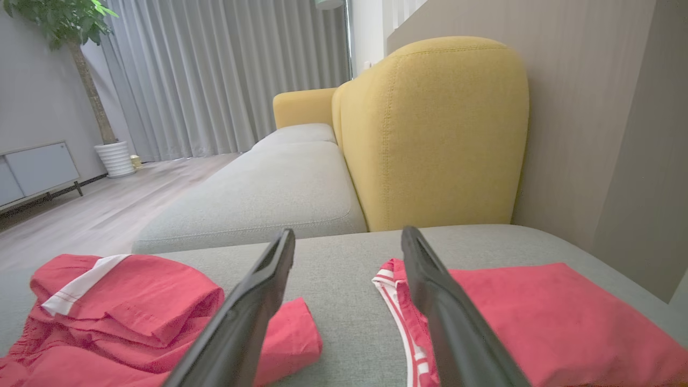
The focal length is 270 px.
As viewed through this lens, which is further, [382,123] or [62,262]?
[382,123]

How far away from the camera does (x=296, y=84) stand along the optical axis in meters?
3.432

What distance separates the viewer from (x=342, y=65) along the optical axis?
133.65 inches

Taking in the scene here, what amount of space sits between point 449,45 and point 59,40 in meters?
3.886

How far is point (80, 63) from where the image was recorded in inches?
100.05

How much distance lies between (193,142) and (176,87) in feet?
2.267

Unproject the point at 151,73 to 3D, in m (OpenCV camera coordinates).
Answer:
(-2.392, -1.759, 3.207)

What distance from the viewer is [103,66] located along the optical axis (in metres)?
3.049

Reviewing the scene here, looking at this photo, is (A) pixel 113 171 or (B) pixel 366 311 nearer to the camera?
(B) pixel 366 311

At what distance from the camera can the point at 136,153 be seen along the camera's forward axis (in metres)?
3.543

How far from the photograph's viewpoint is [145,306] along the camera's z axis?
9.73 inches

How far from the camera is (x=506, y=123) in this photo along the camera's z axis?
1.587ft

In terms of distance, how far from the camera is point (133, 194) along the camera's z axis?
221.5 cm

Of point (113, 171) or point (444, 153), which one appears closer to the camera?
point (444, 153)

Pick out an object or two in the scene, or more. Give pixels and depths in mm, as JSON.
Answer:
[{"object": "trimmed garment", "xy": [549, 311], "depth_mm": 210}]

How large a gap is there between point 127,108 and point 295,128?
8.686 feet

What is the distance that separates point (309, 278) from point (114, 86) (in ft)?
14.376

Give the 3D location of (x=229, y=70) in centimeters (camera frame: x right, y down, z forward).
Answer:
(-144.5, -181.2, 328.9)
